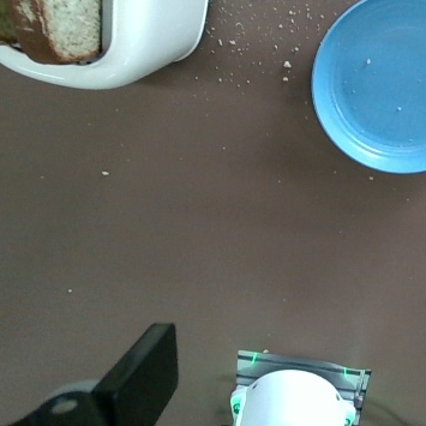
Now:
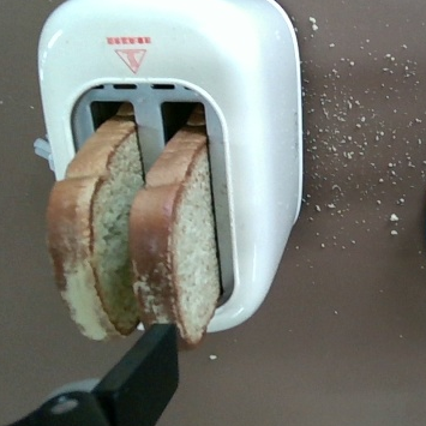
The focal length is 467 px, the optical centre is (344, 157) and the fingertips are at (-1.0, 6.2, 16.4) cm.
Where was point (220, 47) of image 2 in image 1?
out of view
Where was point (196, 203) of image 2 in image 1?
out of view
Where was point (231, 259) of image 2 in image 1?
[111, 16]
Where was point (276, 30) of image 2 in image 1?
out of view
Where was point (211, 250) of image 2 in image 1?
[93, 1]
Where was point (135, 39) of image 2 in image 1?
out of view
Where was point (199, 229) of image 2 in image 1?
out of view
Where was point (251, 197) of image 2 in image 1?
out of view
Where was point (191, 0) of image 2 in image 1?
out of view
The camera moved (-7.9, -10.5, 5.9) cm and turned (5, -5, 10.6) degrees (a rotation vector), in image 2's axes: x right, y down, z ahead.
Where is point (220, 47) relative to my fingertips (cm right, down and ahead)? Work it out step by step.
In image 1: out of view, so can't triangulate
Depth ≈ 24.7 cm
Right of the camera = (x − centre x) × depth / focal length = (220 − 344) × 24.7 / 467 = -6.6 cm
Down from the camera = (y − centre y) × depth / focal length = (47 − 157) × 24.7 / 467 = -5.8 cm
Offset = (right, down, depth) − fingertips = (-6.6, -5.8, 24.7) − (-1.0, 6.2, 16.4) = (-5.6, -12.0, 8.3) cm
Between the fingers? no
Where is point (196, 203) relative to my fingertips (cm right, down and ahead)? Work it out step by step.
In image 1: out of view, so can't triangulate
Depth ≈ 25.0 cm
Right of the camera = (x − centre x) × depth / focal length = (196 − 344) × 25.0 / 467 = -7.9 cm
Down from the camera = (y − centre y) × depth / focal length = (203 − 157) × 25.0 / 467 = 2.5 cm
Offset = (right, down, depth) − fingertips = (-7.9, 2.5, 25.0) − (-1.0, 6.2, 16.4) = (-6.9, -3.7, 8.6) cm
Between the fingers? no
